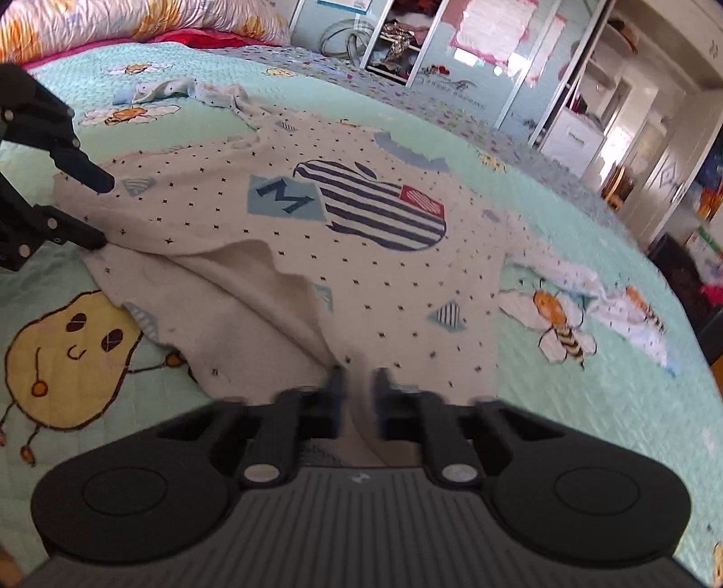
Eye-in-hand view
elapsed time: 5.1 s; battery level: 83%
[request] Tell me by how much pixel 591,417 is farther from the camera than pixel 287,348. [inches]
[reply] Roughly 1.5 inches farther from the camera.
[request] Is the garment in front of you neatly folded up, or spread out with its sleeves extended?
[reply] It is spread out with its sleeves extended, though its lower edge is rumpled and partly turned up.
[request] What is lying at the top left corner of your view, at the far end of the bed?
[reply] It looks like a pillow or cushion with a floral pattern in orange and white.
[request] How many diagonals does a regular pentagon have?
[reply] A regular pentagon has five diagonals.
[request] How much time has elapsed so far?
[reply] 5.1 seconds have elapsed.
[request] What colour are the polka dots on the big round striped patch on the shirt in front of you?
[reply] That patch has dark stripes rather than polka dots.
